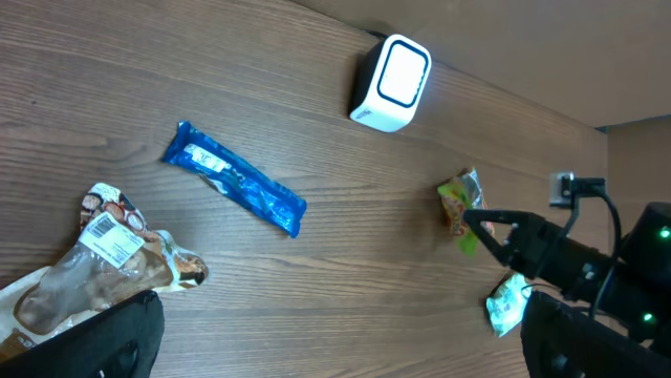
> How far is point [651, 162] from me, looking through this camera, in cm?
roughly 84.6 centimeters
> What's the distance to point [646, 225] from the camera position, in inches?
roughly 12.7 inches
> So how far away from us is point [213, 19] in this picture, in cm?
roughly 45.2 centimeters
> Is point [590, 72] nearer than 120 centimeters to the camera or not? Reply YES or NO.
YES
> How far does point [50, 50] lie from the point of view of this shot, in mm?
roughly 367 millimeters
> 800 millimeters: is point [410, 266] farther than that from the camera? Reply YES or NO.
NO
